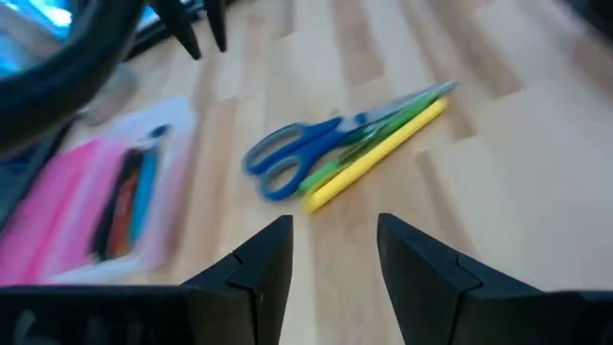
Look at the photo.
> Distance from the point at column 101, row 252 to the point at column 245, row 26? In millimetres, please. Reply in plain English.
It's about 375 mm.
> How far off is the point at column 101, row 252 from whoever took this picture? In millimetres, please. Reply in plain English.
Maybe 312 mm.
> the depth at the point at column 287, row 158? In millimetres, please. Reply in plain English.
Around 276 mm.
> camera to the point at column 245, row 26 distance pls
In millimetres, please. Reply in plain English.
The depth is 486 mm.
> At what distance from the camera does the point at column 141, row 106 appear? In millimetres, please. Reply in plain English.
499 mm.
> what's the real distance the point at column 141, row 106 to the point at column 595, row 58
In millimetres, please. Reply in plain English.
I'd say 550 mm.
